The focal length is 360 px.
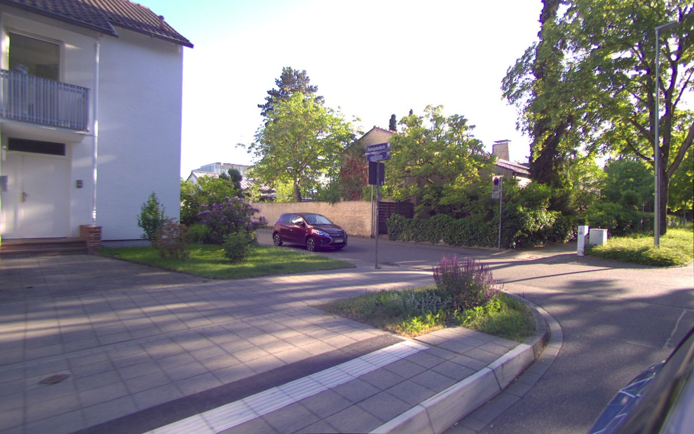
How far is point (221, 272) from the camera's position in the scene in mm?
7571

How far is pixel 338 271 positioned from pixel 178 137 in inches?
275

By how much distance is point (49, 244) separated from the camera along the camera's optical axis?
8608 mm

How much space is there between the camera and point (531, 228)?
52.5 feet

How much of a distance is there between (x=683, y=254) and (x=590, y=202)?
66.0ft

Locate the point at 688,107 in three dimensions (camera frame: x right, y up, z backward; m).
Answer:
(18.21, 5.35, -18.89)

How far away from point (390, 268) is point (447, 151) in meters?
7.94

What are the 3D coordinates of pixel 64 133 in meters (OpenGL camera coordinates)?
(-6.89, 1.89, -8.91)

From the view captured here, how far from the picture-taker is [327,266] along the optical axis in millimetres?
9217

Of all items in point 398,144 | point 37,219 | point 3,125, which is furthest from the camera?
point 398,144

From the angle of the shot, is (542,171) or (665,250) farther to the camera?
(542,171)

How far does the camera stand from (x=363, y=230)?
21.5 m

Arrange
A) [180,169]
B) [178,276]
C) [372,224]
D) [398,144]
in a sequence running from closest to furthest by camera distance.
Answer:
[178,276], [180,169], [398,144], [372,224]

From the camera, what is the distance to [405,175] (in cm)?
2082

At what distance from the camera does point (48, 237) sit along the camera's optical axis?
31.0ft

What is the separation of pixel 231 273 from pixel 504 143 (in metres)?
56.7

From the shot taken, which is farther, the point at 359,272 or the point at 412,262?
the point at 412,262

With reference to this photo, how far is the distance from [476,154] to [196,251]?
1329 centimetres

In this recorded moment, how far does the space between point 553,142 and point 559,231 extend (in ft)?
18.7

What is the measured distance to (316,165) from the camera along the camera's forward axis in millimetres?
26524

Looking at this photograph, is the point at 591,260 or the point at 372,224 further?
the point at 372,224

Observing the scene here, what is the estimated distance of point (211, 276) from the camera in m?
7.27

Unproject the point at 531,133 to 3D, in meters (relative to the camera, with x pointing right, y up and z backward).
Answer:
(11.16, 4.48, -21.21)
